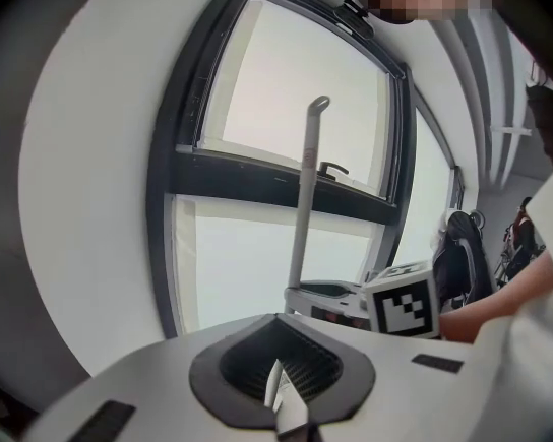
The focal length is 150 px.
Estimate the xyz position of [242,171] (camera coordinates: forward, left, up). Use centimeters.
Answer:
(35.5, 8.0, 12.0)

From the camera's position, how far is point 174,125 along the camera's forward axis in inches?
9.51

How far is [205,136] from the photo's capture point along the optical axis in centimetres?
36.5

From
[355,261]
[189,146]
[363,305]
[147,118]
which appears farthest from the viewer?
[355,261]

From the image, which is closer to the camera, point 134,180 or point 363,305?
point 363,305

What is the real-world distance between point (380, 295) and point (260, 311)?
0.52 metres

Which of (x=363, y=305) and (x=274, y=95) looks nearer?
(x=363, y=305)

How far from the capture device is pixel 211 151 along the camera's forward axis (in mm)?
335

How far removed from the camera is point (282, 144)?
44.9cm

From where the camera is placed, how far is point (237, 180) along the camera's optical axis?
35.4 cm

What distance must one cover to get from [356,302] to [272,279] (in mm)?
390

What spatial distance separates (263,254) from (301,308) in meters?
0.30

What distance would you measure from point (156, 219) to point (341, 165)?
1.943ft

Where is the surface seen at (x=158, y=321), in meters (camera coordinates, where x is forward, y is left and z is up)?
(0.275, 0.297, -0.248)

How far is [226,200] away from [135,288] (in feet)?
0.94

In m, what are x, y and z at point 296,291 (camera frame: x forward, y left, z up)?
(0.209, -0.030, -0.102)

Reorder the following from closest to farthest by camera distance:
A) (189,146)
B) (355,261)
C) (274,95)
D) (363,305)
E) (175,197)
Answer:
(363,305) < (189,146) < (175,197) < (274,95) < (355,261)

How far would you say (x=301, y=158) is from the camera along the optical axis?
48.0cm

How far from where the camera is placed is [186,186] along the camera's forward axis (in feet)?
1.02

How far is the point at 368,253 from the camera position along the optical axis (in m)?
0.69

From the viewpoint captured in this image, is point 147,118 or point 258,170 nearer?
point 147,118

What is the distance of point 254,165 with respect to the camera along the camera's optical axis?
36.5 centimetres

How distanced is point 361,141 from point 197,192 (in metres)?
0.63
